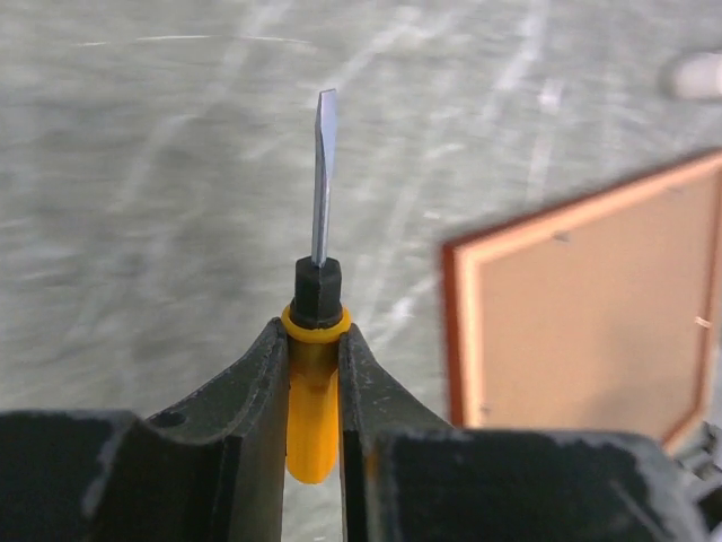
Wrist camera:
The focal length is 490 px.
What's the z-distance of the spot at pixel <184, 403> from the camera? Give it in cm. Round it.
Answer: 8
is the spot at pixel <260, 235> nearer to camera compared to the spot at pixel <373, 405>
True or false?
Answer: False.
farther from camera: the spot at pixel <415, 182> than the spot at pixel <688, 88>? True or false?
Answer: False.
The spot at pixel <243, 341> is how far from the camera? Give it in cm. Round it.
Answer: 24
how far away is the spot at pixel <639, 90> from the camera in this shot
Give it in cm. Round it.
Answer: 42
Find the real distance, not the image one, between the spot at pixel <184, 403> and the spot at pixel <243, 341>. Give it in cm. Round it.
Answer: 16
